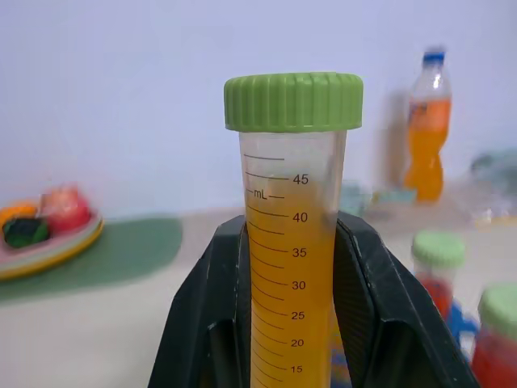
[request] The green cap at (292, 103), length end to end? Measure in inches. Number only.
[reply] 1.3
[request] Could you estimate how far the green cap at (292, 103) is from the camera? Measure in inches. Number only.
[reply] 2.7
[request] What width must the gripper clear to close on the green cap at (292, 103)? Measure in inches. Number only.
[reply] 0.5
